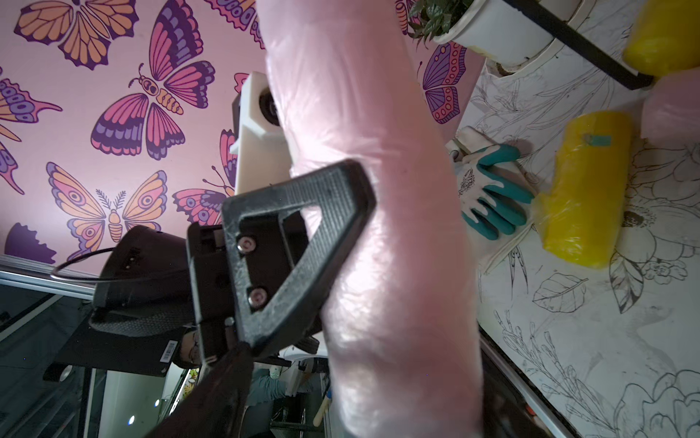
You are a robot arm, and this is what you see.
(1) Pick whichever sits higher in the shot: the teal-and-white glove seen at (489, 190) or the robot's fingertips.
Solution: the teal-and-white glove seen at (489, 190)
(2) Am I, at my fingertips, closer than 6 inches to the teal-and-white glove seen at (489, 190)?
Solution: no
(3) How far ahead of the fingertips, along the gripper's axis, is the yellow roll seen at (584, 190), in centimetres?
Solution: 15.7 centimetres
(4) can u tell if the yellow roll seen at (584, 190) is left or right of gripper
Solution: right
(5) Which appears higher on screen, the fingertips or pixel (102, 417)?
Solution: the fingertips
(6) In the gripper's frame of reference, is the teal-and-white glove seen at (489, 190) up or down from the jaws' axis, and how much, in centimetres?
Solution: down 4.4 centimetres
